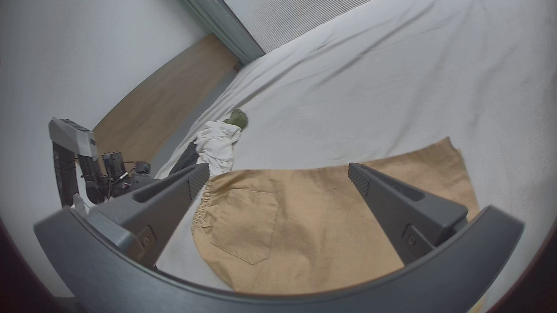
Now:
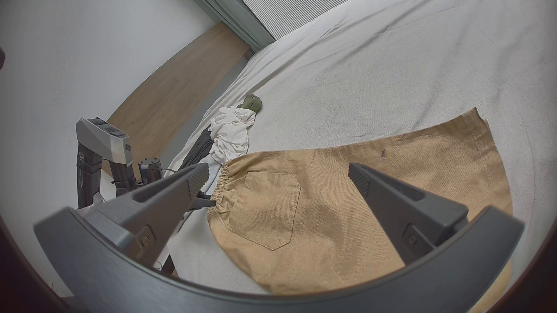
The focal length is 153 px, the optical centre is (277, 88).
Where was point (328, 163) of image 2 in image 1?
[305, 184]
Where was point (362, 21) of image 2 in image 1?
[347, 40]
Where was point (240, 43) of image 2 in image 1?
[229, 55]
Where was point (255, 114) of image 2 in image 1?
[241, 129]
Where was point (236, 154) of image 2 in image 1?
[221, 170]
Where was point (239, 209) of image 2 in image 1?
[222, 224]
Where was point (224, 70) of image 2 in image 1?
[212, 82]
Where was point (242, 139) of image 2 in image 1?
[226, 155]
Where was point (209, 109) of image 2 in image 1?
[196, 122]
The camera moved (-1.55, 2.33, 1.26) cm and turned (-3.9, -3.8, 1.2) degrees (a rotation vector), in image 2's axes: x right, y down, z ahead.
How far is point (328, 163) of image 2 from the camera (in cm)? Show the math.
Match in image 1: (305, 184)
Lens distortion: too large to triangulate
Depth ≈ 21.1 cm
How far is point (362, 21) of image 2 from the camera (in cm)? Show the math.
Match in image 1: (347, 40)
Lens distortion: too large to triangulate
Depth ≈ 49.6 cm
